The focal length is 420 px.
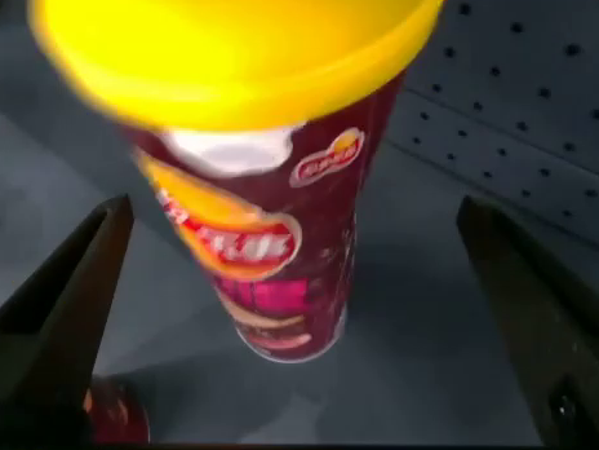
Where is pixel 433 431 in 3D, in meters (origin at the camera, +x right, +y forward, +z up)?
(0.066, 0.217, -0.103)

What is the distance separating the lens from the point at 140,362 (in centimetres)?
23.2

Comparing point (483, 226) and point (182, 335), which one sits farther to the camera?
point (182, 335)

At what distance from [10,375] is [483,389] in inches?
8.81

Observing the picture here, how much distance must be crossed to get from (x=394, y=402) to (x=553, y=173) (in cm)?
15.5

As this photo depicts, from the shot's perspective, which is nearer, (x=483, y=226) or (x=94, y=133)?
(x=483, y=226)

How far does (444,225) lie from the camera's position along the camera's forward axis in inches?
10.79

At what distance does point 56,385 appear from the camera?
7.5cm

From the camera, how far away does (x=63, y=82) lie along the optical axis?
34.2cm

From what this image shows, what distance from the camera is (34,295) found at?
0.261ft

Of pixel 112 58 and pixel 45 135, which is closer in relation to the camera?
pixel 112 58

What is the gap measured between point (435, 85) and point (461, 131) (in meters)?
0.033

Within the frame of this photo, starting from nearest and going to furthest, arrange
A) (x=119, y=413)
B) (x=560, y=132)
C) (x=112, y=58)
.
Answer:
1. (x=112, y=58)
2. (x=119, y=413)
3. (x=560, y=132)

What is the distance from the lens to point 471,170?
11.12 inches

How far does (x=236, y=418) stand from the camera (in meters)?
0.218

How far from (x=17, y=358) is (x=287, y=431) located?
6.87 inches

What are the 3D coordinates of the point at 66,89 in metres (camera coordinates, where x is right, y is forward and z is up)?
(-0.195, 0.338, 0.113)

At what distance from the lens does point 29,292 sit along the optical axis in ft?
0.261

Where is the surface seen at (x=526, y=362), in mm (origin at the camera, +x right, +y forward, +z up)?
(49, 97, -30)

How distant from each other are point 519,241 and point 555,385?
0.032 m

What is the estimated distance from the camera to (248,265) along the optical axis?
0.344ft

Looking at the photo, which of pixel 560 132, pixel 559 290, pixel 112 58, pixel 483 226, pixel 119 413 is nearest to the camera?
pixel 112 58

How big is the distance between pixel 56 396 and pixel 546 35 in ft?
0.770
